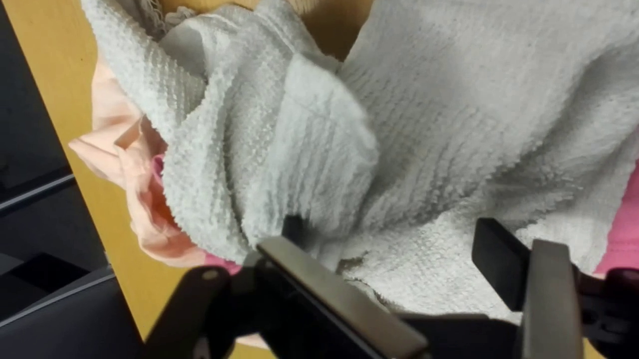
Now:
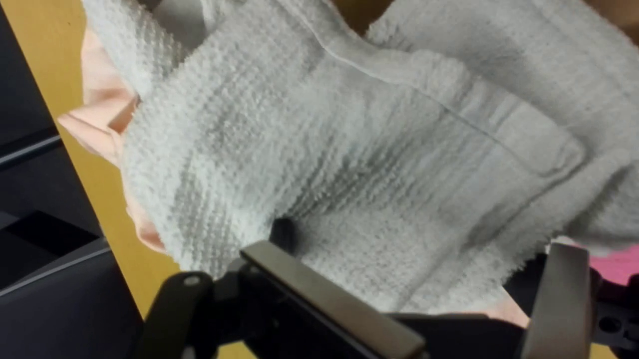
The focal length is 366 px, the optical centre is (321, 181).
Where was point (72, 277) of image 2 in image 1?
[76, 305]
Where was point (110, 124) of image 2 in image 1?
[116, 142]
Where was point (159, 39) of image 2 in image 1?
[165, 63]
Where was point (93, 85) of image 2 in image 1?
[102, 113]
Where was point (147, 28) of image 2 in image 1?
[154, 53]
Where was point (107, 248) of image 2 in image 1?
[111, 275]
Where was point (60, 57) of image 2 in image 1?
[73, 89]
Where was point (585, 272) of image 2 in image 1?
on the gripper
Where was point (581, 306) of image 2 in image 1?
on the gripper
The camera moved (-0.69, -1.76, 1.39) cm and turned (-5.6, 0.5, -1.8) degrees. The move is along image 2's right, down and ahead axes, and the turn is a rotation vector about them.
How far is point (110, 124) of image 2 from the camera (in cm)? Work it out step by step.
Match in image 1: (116, 142)
Lens distortion: small
With the camera's turn undone = (116, 142) rotated by (5.6, -0.5, 1.8) degrees = (110, 98)
Parallax in y = 98 − 124 = -26 px
Pixels from centre = 98 − 181 = -83 px
Depth = (focal length × move down − pixels from centre × move ahead) / parallax = (366 × (-1.76) − (-83) × 1.39) / (-26) = (-644.16 − (-115.37)) / (-26) = -528.79 / (-26) = 20.3 cm
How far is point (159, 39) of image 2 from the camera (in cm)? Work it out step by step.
Match in image 1: (165, 63)
Lens distortion: small
With the camera's turn undone = (165, 63) rotated by (5.6, -0.5, 1.8) degrees = (160, 16)
Parallax in y = 16 − 39 = -23 px
Pixels from centre = 16 − 181 = -165 px
Depth = (focal length × move down − pixels from centre × move ahead) / parallax = (366 × (-1.76) − (-165) × 1.39) / (-23) = (-644.16 − (-229.35)) / (-23) = -414.81 / (-23) = 18.0 cm
